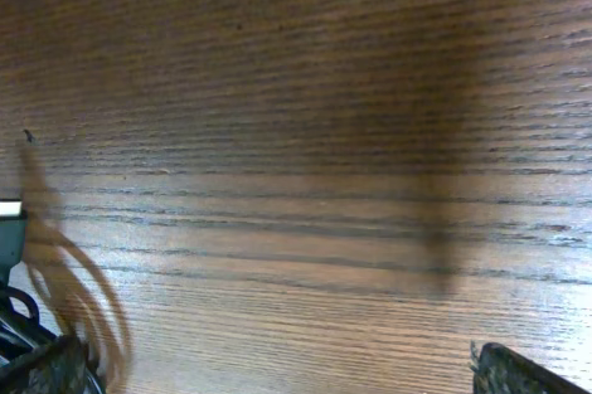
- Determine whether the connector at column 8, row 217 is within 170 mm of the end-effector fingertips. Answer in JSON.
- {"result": true}
